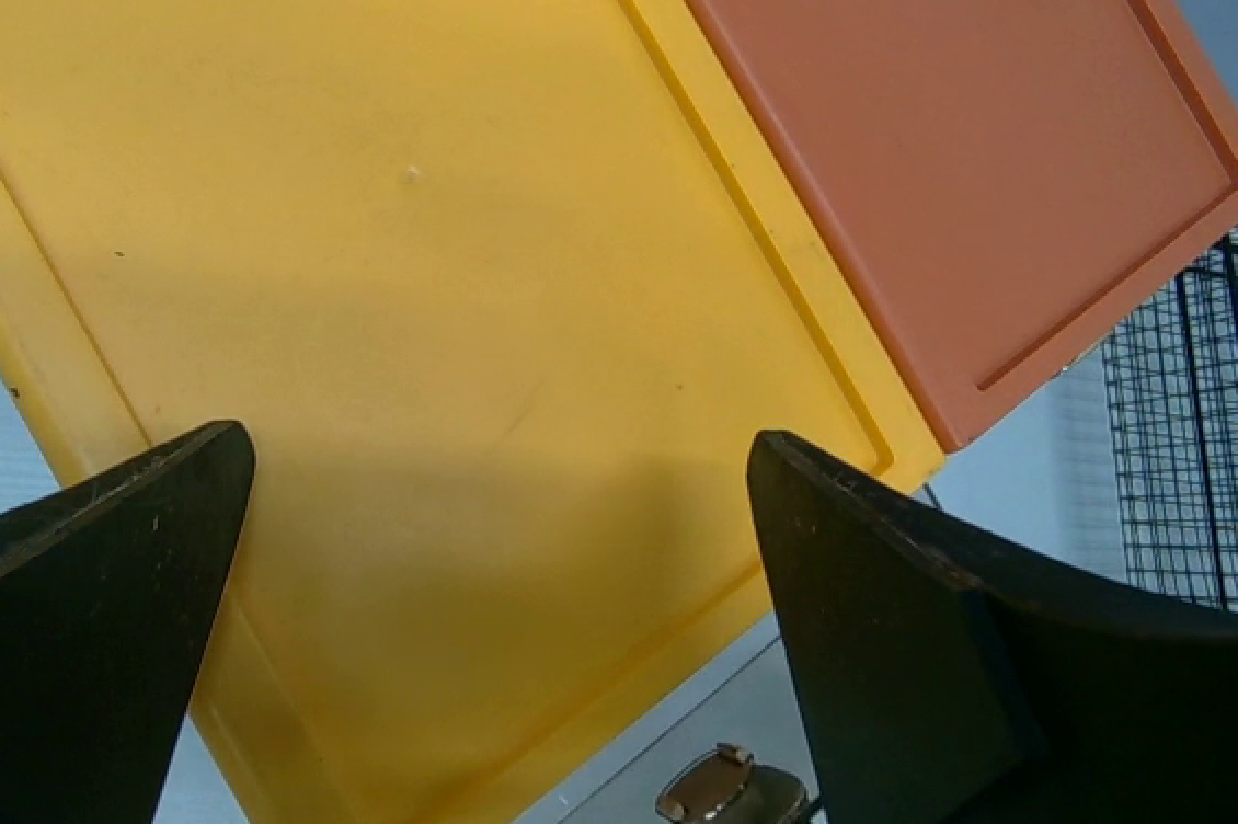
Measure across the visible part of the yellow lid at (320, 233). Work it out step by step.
Physical span ≈ 15.9 cm
Endpoints: (19, 402), (692, 25)
Span in pixels = √((692 - 19)² + (402 - 25)²) = 771 px
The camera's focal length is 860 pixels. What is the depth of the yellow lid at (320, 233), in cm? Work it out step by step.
Distance = focal length × physical span / span in pixels = 860 × 15.9 / 771 = 17.7 cm
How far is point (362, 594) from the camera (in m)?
0.153
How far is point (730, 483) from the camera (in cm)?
18.1
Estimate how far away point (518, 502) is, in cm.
16.5
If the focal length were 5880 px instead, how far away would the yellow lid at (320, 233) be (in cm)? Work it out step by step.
Distance = focal length × physical span / span in pixels = 5880 × 15.9 / 771 = 121.3 cm
